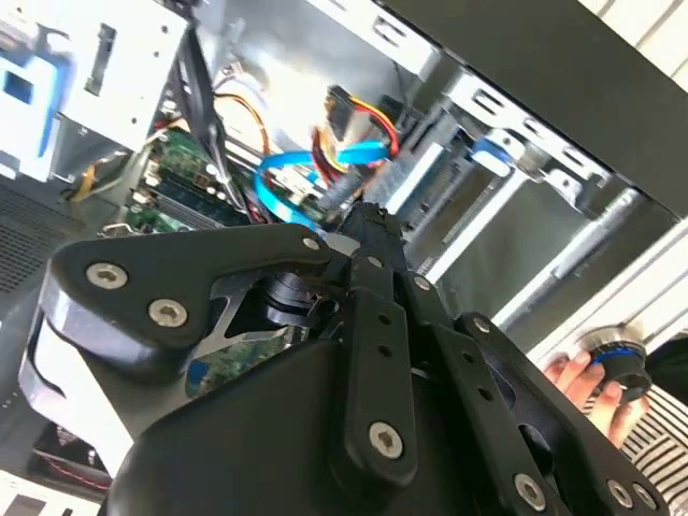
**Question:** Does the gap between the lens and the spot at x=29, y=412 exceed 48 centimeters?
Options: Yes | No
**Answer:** No

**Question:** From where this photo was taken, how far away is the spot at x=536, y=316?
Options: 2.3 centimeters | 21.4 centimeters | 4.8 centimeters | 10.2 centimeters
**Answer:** 21.4 centimeters

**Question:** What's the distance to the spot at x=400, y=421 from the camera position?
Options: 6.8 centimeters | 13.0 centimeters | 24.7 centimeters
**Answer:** 6.8 centimeters

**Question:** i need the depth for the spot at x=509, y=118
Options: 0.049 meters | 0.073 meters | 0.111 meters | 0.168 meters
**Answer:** 0.168 meters

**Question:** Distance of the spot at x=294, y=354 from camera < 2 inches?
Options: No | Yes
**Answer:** No

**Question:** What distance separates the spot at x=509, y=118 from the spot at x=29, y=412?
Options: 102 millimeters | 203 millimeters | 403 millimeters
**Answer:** 403 millimeters

